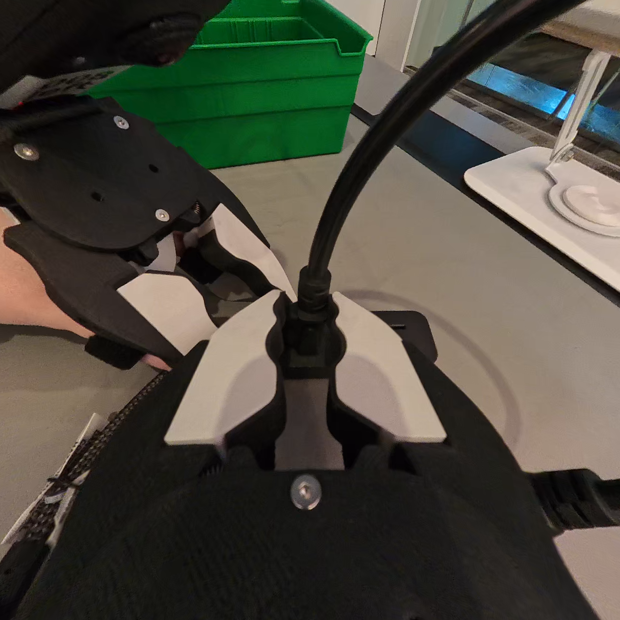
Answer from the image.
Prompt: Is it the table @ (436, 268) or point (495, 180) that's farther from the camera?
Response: It would be point (495, 180).

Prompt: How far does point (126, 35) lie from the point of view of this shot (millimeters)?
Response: Maybe 59 mm.

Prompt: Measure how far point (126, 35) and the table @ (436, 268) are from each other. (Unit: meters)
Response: The distance is about 0.228 m.

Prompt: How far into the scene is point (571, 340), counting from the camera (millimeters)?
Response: Somewhere near 194 mm.

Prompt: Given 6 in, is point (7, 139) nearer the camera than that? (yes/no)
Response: Yes

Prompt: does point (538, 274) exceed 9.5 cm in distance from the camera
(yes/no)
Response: Yes

